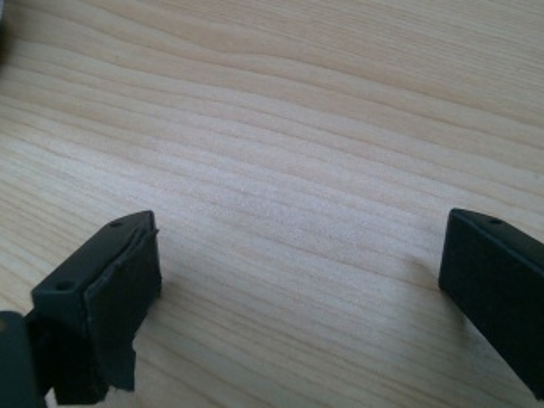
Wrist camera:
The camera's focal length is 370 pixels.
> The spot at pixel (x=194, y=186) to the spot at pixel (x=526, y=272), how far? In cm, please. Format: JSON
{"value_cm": 9.0}
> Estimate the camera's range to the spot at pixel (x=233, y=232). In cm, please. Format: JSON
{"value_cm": 11.2}
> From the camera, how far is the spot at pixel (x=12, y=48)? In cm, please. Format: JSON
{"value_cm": 15.0}
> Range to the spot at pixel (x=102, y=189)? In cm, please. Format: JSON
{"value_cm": 11.8}
